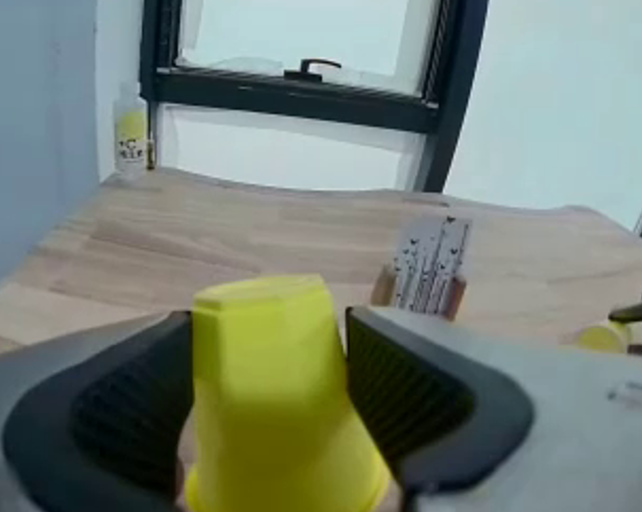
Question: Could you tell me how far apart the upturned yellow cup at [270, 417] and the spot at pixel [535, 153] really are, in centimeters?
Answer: My estimate is 136.0 cm.

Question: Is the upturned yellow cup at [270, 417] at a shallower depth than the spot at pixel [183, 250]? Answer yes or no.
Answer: yes

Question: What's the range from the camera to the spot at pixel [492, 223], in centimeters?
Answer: Its depth is about 70.8 cm.

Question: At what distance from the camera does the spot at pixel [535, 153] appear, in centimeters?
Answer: Close to 110.7 cm.

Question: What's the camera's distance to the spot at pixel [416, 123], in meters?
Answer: Somewhere near 0.924 m.

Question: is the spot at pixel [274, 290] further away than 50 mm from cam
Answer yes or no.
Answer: yes

